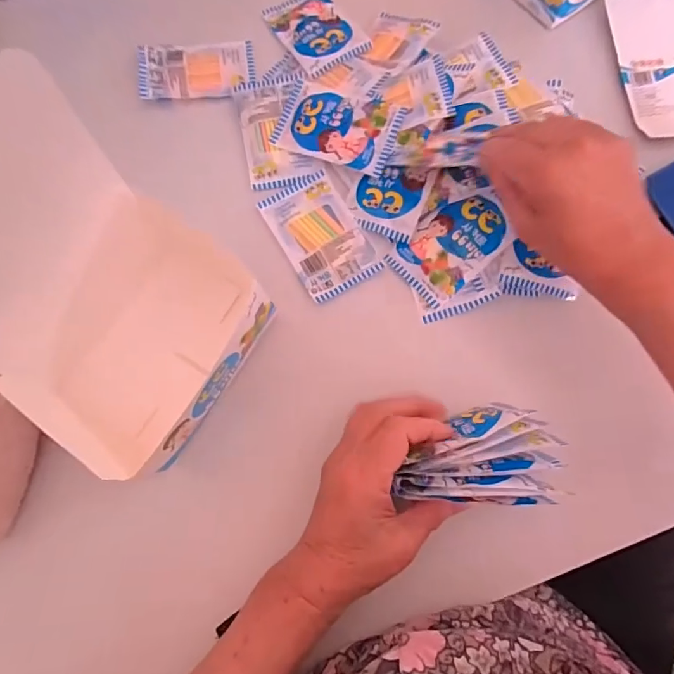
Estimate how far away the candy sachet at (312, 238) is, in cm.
38.2
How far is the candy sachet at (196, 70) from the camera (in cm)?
42.0
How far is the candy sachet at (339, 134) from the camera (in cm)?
38.8
